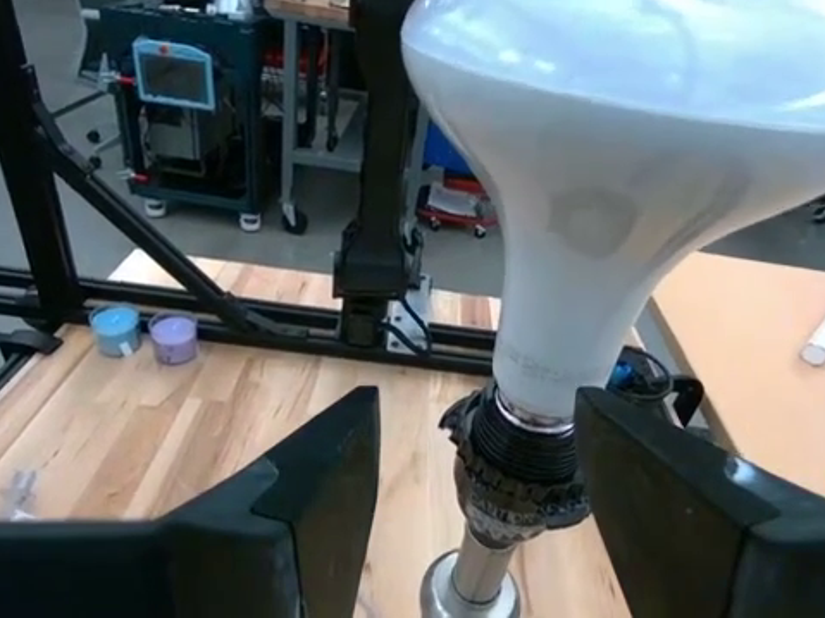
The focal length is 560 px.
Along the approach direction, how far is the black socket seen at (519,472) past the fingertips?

Still 60 millimeters.

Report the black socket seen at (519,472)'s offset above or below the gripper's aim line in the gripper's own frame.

Go 60 millimeters down.

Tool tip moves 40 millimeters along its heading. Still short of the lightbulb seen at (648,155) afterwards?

No.

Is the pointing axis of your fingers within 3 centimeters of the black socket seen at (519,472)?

No.

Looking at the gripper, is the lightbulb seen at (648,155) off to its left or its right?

From what I can see, right.

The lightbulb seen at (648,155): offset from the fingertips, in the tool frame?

Move 35 millimeters right, 46 millimeters up and 21 millimeters forward.

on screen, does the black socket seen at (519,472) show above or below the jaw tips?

In the 2D image, the black socket seen at (519,472) is below the jaw tips.

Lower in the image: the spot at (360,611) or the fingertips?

The spot at (360,611) is lower in the image.

